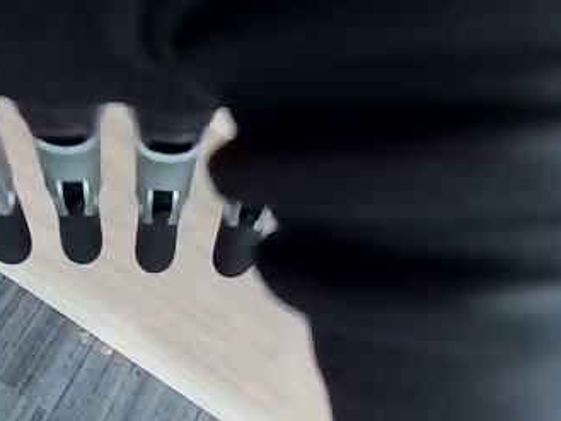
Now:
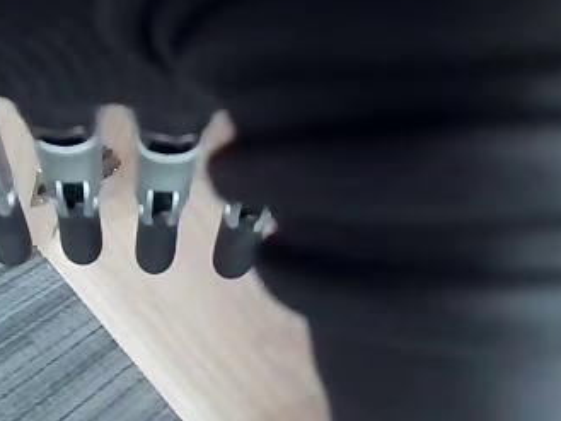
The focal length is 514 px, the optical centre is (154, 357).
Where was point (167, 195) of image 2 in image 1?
on the gripper
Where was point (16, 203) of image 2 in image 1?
on the gripper
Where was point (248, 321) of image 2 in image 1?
[28, 142]
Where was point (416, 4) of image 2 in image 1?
on the gripper
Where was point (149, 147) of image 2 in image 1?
on the gripper
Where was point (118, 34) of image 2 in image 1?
on the gripper
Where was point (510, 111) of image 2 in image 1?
on the gripper
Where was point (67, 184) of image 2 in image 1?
on the gripper
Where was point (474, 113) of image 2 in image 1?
on the gripper
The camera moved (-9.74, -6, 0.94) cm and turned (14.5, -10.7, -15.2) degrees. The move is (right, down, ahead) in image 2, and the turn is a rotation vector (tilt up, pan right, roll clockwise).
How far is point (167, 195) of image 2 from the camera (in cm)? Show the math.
In image 1: it moves with the camera, so can't triangulate
Depth by eye ≈ 14.6 cm
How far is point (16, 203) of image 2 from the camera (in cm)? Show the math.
In image 1: it moves with the camera, so can't triangulate
Depth by eye ≈ 15.7 cm
